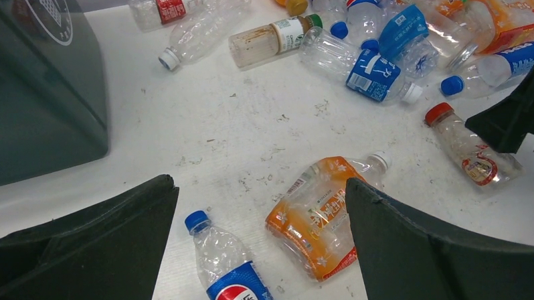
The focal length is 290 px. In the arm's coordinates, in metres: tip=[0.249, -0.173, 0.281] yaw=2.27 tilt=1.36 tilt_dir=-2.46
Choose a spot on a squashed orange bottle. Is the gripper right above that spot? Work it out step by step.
Squashed orange bottle: at (308, 217)
Where the gripper would land: (257, 252)
Gap right in the image ≈ 0.062 m
Gap up in the image ≈ 0.033 m
Image right, in the arm's axes = (cos(yaw), sin(yaw)) = (cos(2.27), sin(2.27)) = (-0.644, 0.765)
Image up, in the arm's axes = (-sin(yaw), cos(yaw)) = (-0.765, -0.644)
Move = gap right × image right + gap up × image up = 0.062 × (-0.644, 0.765) + 0.033 × (-0.765, -0.644) = (-0.065, 0.026) m
New position = tip + move = (0.249, -0.173) + (-0.065, 0.026) = (0.184, -0.147) m
Distance to move = √((-0.065)² + 0.026²) = 0.070 m
Lined up (within 0.02 m)? 0.070 ≥ 0.02, so no
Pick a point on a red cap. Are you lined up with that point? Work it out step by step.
Red cap: at (442, 108)
Where the gripper would land: (257, 252)
Gap right in the image ≈ 0.287 m
Gap up in the image ≈ 0.211 m
Image right, in the arm's axes = (cos(yaw), sin(yaw)) = (cos(2.27), sin(2.27)) = (-0.644, 0.765)
Image up, in the arm's axes = (-sin(yaw), cos(yaw)) = (-0.765, -0.644)
Move = gap right × image right + gap up × image up = 0.287 × (-0.644, 0.765) + 0.211 × (-0.765, -0.644) = (-0.346, 0.084) m
New position = tip + move = (0.249, -0.173) + (-0.346, 0.084) = (-0.097, -0.089) m
Distance to move = √((-0.346)² + 0.084²) = 0.356 m
Lined up (within 0.02 m)? 0.356 ≥ 0.02, so no
